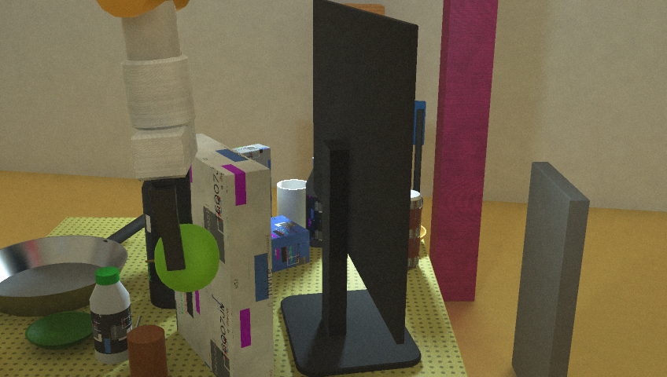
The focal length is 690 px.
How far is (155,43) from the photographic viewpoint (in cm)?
61.5

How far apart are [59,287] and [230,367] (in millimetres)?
428

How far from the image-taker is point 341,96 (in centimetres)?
92.5

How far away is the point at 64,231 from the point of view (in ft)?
4.48

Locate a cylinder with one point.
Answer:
(147, 352)

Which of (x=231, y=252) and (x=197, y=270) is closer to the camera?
(x=197, y=270)

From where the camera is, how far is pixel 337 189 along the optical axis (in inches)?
35.57

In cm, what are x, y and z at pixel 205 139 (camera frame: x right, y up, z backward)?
(-16.8, 6.4, -90.7)

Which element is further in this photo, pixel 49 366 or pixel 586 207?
pixel 586 207

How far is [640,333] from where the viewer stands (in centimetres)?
268.9

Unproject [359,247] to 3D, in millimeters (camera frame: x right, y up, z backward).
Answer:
(32, -75, -869)

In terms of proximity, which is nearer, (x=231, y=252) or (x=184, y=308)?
(x=231, y=252)

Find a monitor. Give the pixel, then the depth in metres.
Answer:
(359, 194), 0.849 metres

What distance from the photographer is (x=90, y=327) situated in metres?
0.99

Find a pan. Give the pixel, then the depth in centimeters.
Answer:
(57, 271), 117.9 centimeters

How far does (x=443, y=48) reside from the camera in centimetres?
271.6

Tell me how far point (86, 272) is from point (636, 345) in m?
2.17

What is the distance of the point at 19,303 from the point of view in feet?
3.32

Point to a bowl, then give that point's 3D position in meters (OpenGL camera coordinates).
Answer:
(60, 330), at (-0.392, -0.204, -0.991)

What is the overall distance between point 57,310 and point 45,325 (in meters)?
0.05

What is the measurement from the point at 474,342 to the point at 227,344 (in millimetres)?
1938
